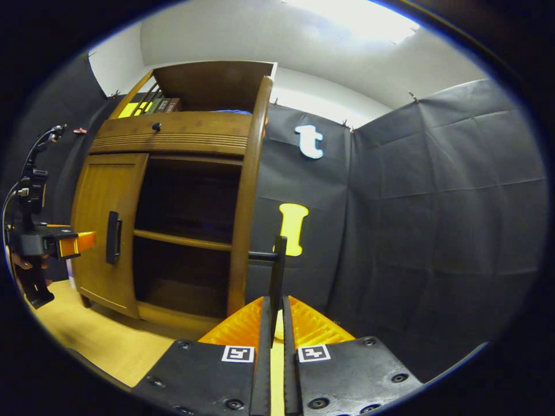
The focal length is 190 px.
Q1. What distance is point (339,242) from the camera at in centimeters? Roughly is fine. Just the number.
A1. 112

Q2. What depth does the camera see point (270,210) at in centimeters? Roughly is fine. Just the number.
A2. 105

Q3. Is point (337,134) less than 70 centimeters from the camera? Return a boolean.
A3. false

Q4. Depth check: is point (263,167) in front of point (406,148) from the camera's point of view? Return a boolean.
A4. false

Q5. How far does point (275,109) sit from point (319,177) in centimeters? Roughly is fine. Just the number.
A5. 65

